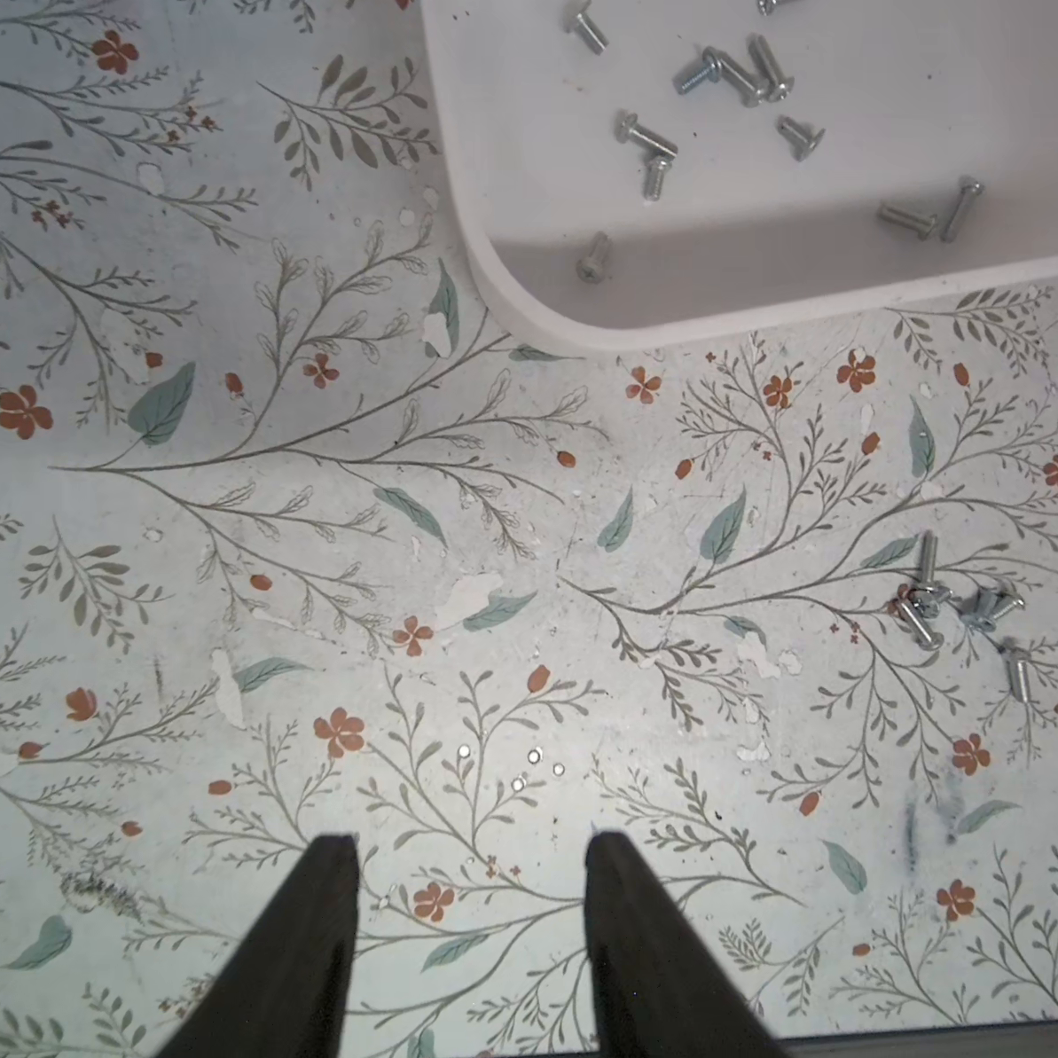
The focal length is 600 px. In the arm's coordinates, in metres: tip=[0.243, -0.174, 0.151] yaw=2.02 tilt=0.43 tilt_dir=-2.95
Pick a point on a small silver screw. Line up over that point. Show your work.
Small silver screw: pixel (968, 186)
Spot straight below the gripper: (445, 642)
Gap right in the picture ≈ 0.218 m
Gap up in the picture ≈ 0.173 m
Picture right, in the arm's axes = (cos(yaw), sin(yaw)) = (cos(2.02), sin(2.02)) = (-0.434, 0.901)
Picture up, in the arm's axes = (-sin(yaw), cos(yaw)) = (-0.901, -0.434)
Move = gap right × picture right + gap up × picture up = 0.218 × (-0.434, 0.901) + 0.173 × (-0.901, -0.434) = (-0.250, 0.121) m
New position = tip + move = (0.243, -0.174) + (-0.250, 0.121) = (-0.007, -0.053) m
Distance to move = √((-0.250)² + 0.121²) = 0.278 m
Lined up to begin with (within 0.02 m)? 0.278 ≥ 0.02, so no
